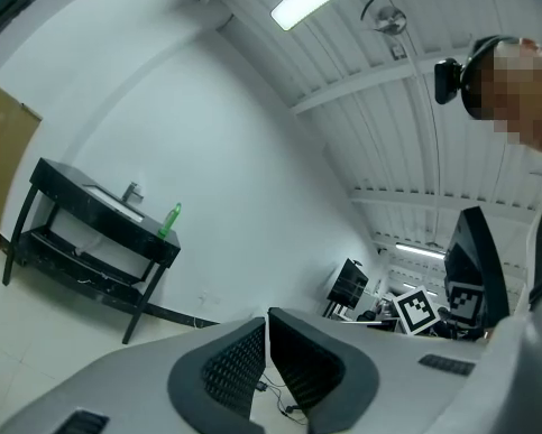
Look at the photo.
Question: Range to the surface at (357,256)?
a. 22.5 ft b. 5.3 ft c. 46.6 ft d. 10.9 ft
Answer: d.

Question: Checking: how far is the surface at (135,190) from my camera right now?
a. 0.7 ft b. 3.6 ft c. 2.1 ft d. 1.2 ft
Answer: b.

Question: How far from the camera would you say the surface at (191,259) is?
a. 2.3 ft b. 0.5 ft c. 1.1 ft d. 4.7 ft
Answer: d.

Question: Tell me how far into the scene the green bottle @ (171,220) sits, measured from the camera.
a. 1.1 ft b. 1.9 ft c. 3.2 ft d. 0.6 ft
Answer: c.

